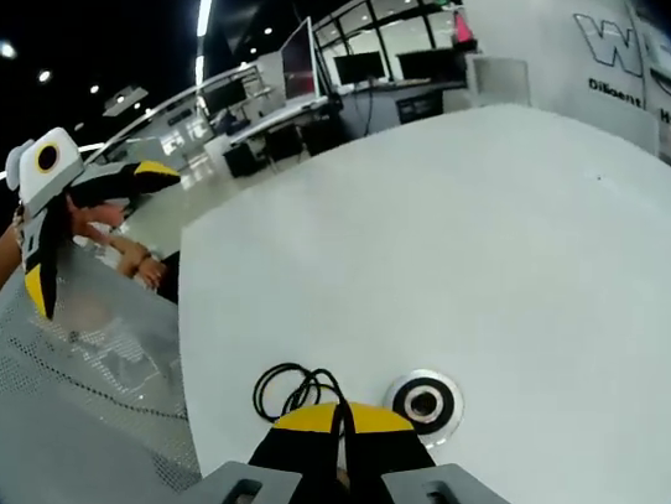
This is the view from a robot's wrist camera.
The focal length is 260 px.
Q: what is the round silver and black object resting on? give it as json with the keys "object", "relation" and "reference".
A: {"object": "round silver and black object", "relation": "on", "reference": "white table"}
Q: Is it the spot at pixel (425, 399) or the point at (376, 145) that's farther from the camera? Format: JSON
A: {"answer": "point at (376, 145)"}
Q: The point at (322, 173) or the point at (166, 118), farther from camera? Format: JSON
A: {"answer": "point at (166, 118)"}
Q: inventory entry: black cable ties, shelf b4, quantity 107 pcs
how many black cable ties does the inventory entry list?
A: the entry lists 107 pcs of black cable ties.
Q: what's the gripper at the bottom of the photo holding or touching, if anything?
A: a thin black cord
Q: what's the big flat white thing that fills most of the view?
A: it's a white tabletop.
